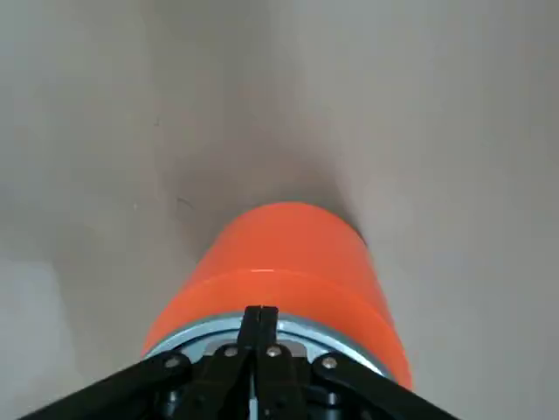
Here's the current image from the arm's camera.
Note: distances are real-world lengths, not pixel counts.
**What's the as-the-crow-flies distance from the spot at pixel (327, 134) to the spot at pixel (295, 339)? Round it. Reply in plain English.**
That's roughly 22 cm.

**How far away does the spot at pixel (413, 106) sit from the point where this was shot? Round it. Reply in plain English.**
I'd estimate 32 cm.

**Find the difference in distance from the camera, the spot at pixel (327, 134) versus the spot at pixel (79, 395). Round it. Reply in plain English.**
Around 24 cm deeper.

**How far is the spot at pixel (79, 395) located from the spot at pixel (413, 106)? Round it. Reply in plain English.**
33 cm

**Tell me the distance from the viewpoint to the spot at pixel (432, 311). Round it. Reply in plain English.**
The camera is 37 cm from the spot at pixel (432, 311).

**How far apart are the spot at pixel (45, 153) and the spot at pixel (153, 133) in real space, point to point? Round it. Reply in plain English.**
About 12 cm apart.

**Depth ordering question: the spot at pixel (153, 133) in front of the spot at pixel (295, 339) relative to the camera? Write 1 for yes and 0 for no.**
0

